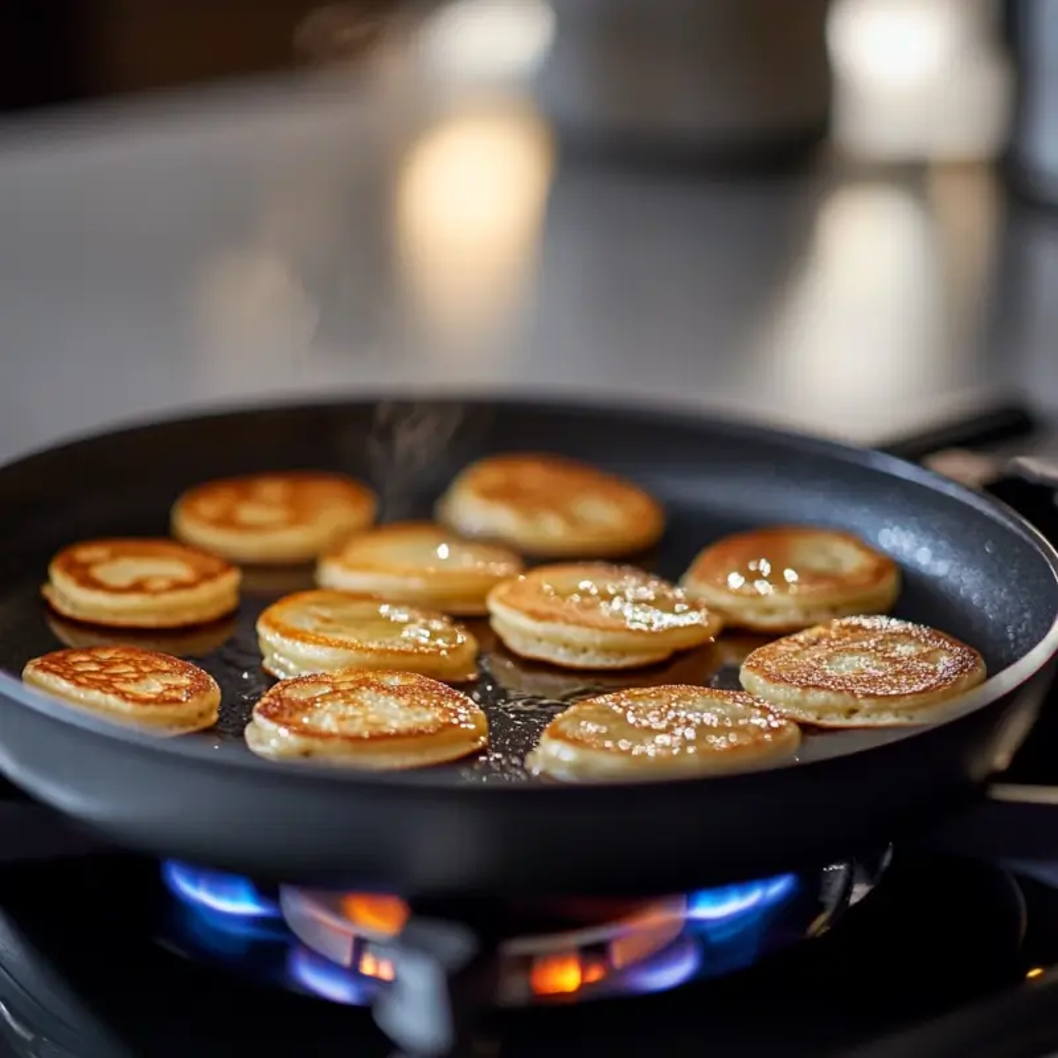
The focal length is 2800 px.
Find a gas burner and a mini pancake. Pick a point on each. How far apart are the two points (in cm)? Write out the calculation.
Gas burner: at (521, 944), depth ≈ 66.2 cm
Mini pancake: at (661, 737), depth ≈ 68.7 cm
Offset in the image plane ≈ 5.8 cm
Depth offset = 68.7 - 66.2 = 2.5 cm
Straight-line distance = √(offset in the image plane² + depth offset²) = √(5.8² + 2.5²) = 6.3 cm
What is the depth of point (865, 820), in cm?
63.4
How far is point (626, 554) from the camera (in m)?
0.87
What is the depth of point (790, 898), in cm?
69.0
